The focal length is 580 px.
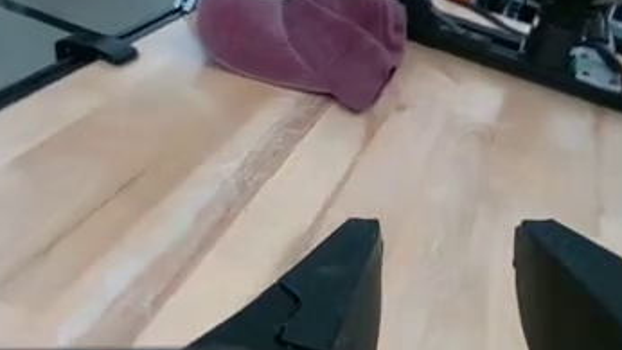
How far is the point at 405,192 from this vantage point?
0.42 m

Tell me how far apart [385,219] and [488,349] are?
11.0cm

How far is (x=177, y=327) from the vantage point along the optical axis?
30.7cm

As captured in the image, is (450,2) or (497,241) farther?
(450,2)

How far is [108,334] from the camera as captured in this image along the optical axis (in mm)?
298

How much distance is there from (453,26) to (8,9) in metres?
2.22

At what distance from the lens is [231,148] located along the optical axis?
43.4 centimetres

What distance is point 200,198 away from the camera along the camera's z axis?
1.265ft

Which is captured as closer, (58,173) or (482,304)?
(482,304)

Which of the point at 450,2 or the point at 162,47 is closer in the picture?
the point at 162,47

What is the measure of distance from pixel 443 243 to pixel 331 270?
317 mm

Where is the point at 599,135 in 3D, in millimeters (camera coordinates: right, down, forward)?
(282, -38, 543)

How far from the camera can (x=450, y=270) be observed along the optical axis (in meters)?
0.37

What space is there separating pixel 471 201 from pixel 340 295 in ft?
1.21

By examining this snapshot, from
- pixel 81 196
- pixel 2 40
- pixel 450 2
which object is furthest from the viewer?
pixel 2 40

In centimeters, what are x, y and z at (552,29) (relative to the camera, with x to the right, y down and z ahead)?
(25.2, -15.2, 58.0)

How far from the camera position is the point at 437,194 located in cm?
42.6

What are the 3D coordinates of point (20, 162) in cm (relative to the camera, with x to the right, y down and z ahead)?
(-17.5, -0.9, 38.8)

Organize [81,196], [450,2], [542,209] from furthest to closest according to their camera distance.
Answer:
[450,2], [542,209], [81,196]

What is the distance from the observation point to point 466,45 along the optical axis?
627 mm

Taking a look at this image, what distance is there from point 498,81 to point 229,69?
0.927 ft

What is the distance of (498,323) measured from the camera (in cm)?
33.5

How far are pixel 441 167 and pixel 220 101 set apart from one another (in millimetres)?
183
